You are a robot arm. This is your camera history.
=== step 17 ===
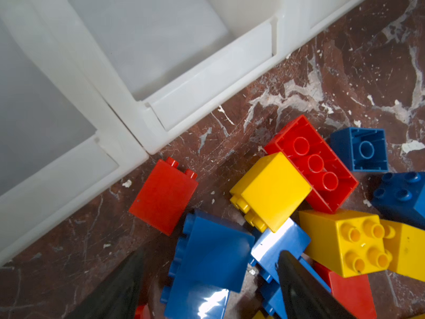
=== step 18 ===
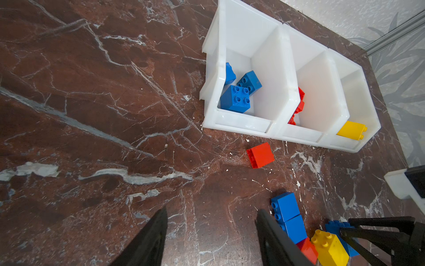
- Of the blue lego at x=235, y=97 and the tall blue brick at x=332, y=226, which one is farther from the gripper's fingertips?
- the tall blue brick
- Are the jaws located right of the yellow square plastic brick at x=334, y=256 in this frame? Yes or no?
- no
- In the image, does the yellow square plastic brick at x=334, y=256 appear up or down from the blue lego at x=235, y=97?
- down
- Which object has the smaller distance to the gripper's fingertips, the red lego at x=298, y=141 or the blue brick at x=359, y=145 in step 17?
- the red lego
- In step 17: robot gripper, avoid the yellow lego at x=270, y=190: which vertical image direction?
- down
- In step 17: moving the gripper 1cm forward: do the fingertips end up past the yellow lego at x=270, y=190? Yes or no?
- no
